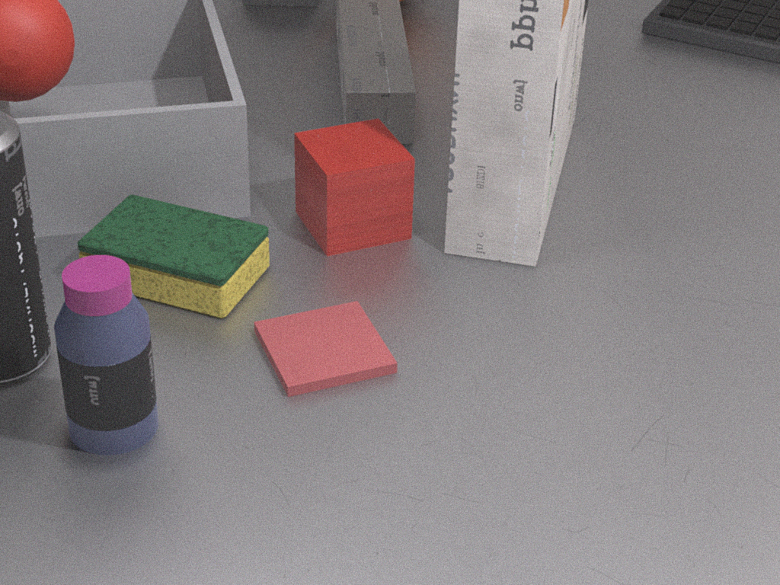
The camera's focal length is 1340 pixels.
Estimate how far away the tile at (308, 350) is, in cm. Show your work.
Real size ≈ 6.0 cm
Endpoints: (269, 359), (378, 335)
Size in the image = √((378 − 269)² + (359 − 335)²) = 112 px
Distance from the camera = focal length × real size ÷ size in the image = 1340 × 6.0 ÷ 112 = 71.8 cm
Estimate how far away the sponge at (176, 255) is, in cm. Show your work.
Real size ≈ 9.9 cm
Endpoints: (85, 234), (260, 275)
Size in the image = √((260 − 85)² + (275 − 234)²) = 180 px
Distance from the camera = focal length × real size ÷ size in the image = 1340 × 9.9 ÷ 180 = 73.7 cm
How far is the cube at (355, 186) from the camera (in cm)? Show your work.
Real size ≈ 7.6 cm
Endpoints: (344, 124), (366, 248)
Size in the image = √((366 − 344)² + (248 − 124)²) = 126 px
Distance from the camera = focal length × real size ÷ size in the image = 1340 × 7.6 ÷ 126 = 80.8 cm
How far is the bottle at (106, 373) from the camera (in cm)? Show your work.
Real size ≈ 9.6 cm
Endpoints: (94, 255), (115, 454)
Size in the image = √((115 − 94)² + (454 − 255)²) = 200 px
Distance from the camera = focal length × real size ÷ size in the image = 1340 × 9.6 ÷ 200 = 64.3 cm
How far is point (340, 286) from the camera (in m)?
0.76
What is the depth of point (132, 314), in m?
0.61
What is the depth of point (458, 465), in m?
0.64
